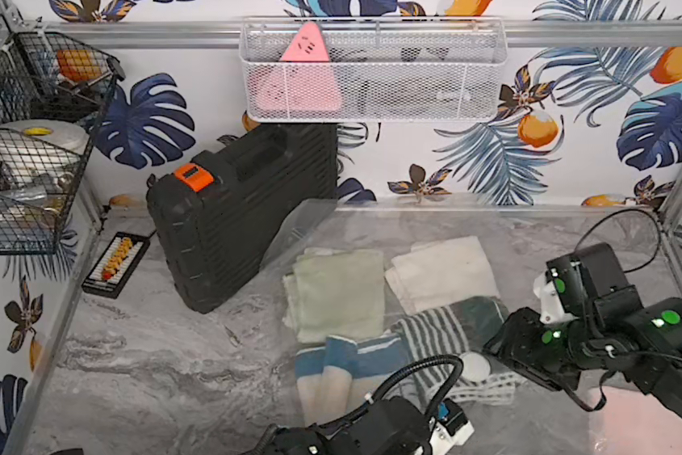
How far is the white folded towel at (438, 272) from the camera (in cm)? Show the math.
Endpoints: (387, 281), (489, 262)
Real size ≈ 19.3 cm
Size in pixels = √((489 − 387)² + (281 − 262)²) = 104 px
Focal length ≈ 600 px
Distance from the camera = focal length × real size / size in pixels = 600 × 19.3 / 104 = 111.3 cm
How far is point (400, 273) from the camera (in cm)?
111.1
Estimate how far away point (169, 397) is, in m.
0.976
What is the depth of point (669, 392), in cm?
51.9
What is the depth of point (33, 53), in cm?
95.7
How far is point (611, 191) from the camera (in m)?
1.253
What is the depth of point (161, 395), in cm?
98.0
